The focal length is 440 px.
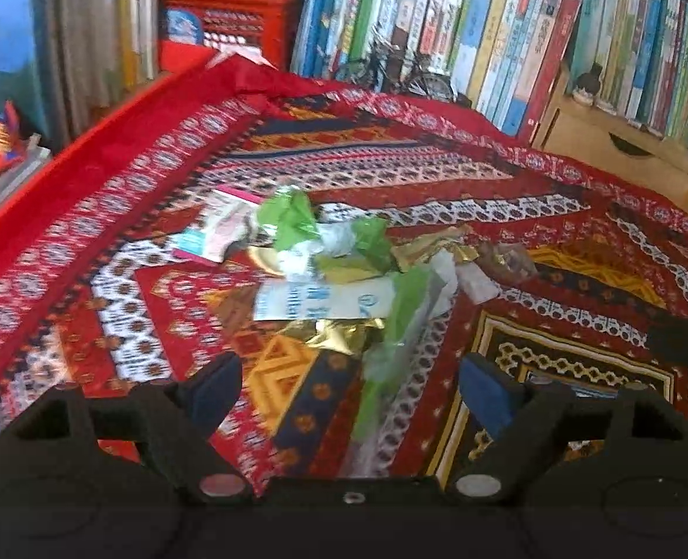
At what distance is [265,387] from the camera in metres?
0.30

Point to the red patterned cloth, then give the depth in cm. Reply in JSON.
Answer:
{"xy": [561, 213], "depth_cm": 47.6}

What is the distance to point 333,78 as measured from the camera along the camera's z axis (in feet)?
1.89

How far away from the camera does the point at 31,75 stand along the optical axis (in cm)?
33.8

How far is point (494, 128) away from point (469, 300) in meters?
0.32

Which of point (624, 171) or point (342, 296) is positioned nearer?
point (342, 296)

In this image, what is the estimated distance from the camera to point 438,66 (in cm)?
54.8

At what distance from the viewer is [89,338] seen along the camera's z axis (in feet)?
1.00

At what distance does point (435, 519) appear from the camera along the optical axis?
0.174 ft

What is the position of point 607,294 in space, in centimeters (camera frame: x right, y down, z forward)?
(27.3, 1.9, 39.7)

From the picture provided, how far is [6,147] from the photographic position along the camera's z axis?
32.7 cm

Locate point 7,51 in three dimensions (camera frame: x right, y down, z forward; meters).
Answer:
(-0.369, -0.239, 0.317)

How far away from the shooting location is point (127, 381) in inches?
11.38

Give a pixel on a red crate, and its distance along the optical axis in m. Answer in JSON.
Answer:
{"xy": [231, 26], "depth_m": 0.539}

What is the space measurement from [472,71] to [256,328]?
1.538ft

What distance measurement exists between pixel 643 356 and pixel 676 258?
0.20 m

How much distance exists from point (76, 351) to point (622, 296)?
0.52m

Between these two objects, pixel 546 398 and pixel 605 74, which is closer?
pixel 546 398

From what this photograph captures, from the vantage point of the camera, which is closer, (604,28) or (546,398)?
(546,398)
